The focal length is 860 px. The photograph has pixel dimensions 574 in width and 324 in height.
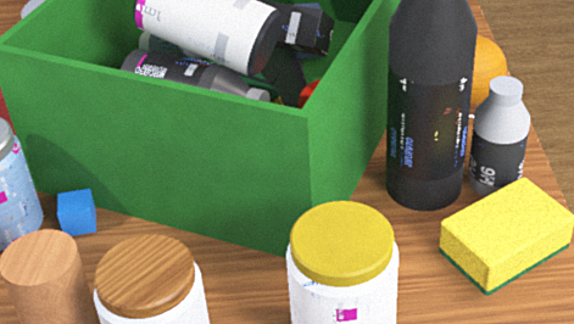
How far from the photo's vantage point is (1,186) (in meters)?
0.764

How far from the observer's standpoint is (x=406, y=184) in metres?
0.803

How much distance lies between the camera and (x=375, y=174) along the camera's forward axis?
861 mm

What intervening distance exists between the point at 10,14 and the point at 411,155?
62.1 cm

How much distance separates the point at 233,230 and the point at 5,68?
9.70 inches

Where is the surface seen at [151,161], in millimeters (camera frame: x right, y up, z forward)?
(-120, 1, 771)

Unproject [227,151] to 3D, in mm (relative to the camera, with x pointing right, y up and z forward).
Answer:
(-50, 9, 724)

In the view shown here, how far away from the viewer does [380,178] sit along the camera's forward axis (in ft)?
2.809

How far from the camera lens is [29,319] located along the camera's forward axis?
68.8cm

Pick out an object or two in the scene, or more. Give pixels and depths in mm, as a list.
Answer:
- block (77,212): 804 mm
- sponge (506,235): 733 mm
- jar (343,289): 613 mm

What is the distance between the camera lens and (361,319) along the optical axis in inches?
24.85

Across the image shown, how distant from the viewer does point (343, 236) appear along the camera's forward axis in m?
0.629

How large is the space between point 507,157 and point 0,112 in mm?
553

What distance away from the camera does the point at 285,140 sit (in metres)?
0.688
